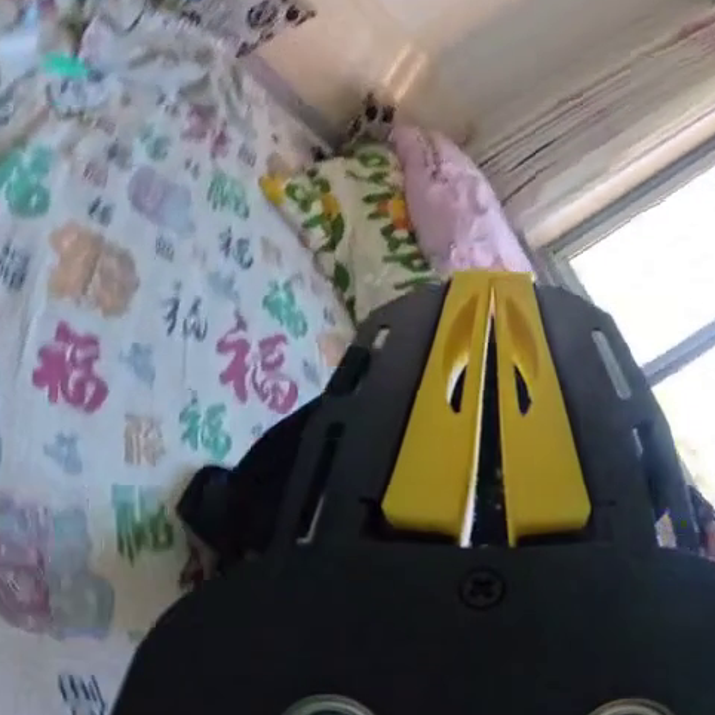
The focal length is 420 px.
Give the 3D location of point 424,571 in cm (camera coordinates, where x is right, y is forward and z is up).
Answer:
(0.8, 5.6, -3.1)

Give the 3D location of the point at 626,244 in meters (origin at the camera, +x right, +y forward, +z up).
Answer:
(1.504, 1.942, 0.605)

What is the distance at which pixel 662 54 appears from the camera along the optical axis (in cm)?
151.4

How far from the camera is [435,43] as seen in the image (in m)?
1.96

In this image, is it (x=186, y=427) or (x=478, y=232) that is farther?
(x=478, y=232)

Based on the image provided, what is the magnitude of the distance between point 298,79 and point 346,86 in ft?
0.90

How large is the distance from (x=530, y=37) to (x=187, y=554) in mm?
2935

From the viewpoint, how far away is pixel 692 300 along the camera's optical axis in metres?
1.63

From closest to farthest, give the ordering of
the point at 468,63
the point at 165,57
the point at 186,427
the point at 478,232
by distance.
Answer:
the point at 186,427 < the point at 165,57 < the point at 478,232 < the point at 468,63

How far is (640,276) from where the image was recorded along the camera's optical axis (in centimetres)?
186.2

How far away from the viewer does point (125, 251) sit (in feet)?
3.07

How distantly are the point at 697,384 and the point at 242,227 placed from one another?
2.09 m

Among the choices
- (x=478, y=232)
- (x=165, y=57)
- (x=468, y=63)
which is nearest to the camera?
(x=165, y=57)

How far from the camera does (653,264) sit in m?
1.81

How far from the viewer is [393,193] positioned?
178.0 centimetres

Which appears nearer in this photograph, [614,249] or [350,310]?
[350,310]

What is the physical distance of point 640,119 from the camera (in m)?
1.60

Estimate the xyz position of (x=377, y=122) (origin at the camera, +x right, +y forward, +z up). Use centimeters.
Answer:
(4.9, 201.8, 124.2)

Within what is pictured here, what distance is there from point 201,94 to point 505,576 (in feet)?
5.60

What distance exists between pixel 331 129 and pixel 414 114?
552 mm

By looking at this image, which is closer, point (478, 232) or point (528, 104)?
point (478, 232)

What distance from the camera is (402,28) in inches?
73.02

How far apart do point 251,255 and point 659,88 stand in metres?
2.28
